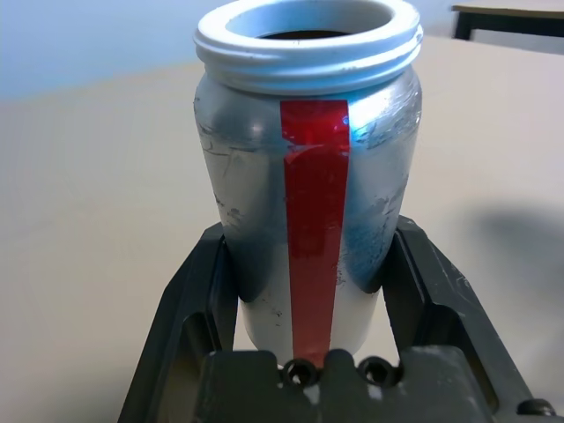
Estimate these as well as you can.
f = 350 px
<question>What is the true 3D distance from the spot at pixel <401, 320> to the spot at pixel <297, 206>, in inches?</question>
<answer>I get 1.7 in.</answer>
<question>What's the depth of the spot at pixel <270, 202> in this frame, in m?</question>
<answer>The camera is 0.074 m from the spot at pixel <270, 202>.</answer>
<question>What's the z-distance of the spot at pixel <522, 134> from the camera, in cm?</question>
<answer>Depth: 41.9 cm.</answer>
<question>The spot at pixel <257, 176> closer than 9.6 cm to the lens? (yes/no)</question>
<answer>Yes</answer>
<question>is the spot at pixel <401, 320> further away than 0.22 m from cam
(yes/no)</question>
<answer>No</answer>
